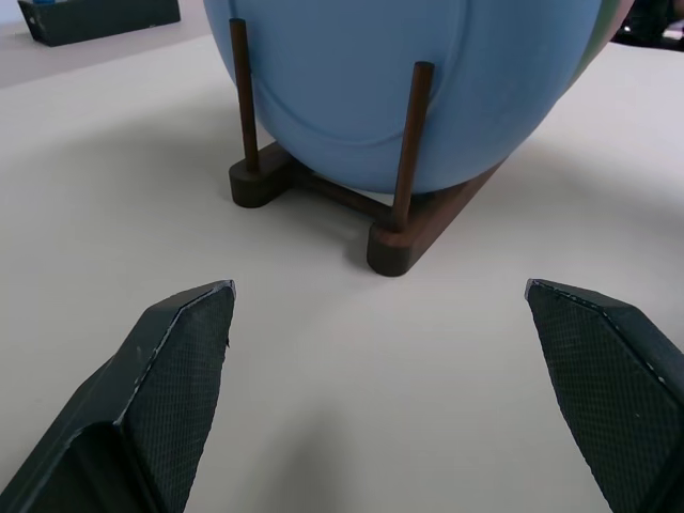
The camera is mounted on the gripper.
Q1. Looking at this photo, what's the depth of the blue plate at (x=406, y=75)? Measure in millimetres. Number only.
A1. 164

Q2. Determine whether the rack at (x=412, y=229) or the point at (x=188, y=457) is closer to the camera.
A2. point at (x=188, y=457)

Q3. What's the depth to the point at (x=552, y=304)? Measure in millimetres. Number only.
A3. 90

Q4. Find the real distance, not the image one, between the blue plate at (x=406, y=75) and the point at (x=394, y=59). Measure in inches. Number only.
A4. 0.3

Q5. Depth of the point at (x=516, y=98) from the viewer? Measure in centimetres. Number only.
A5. 15.9

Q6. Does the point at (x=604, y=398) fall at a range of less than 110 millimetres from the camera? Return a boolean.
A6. true

